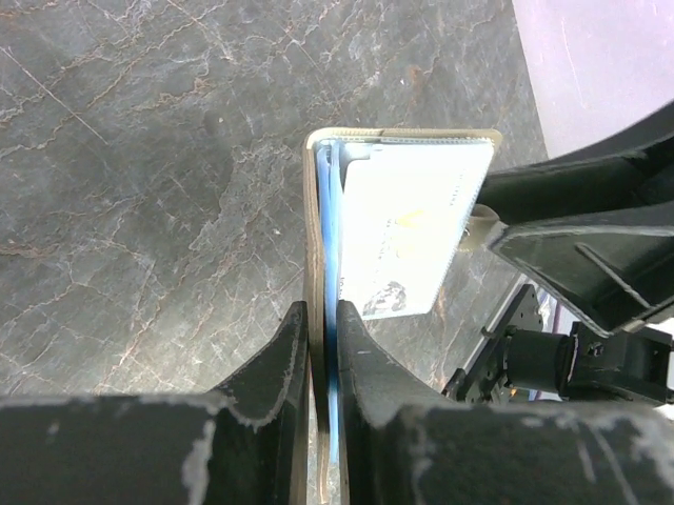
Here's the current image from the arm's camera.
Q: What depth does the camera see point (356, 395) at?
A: Around 7.5 cm
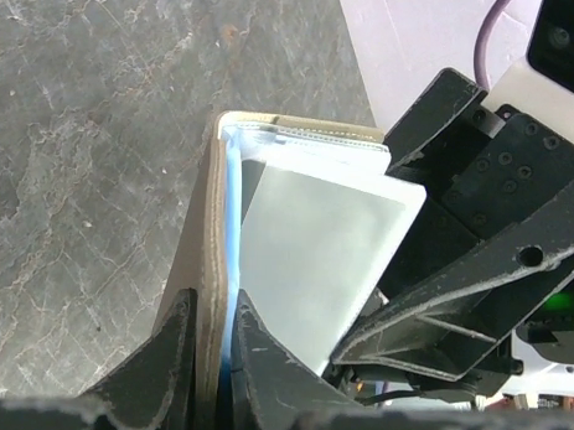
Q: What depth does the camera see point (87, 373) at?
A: Around 26.4 cm
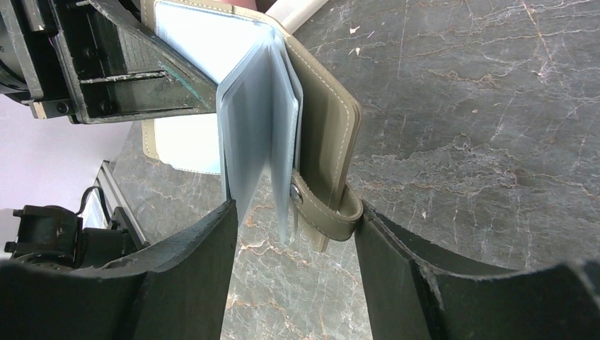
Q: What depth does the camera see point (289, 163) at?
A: Around 12.6 cm
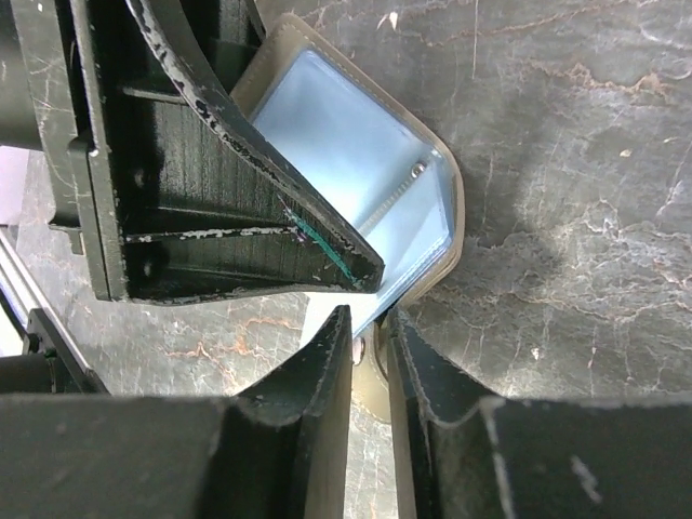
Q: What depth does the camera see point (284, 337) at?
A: Around 26.1 cm
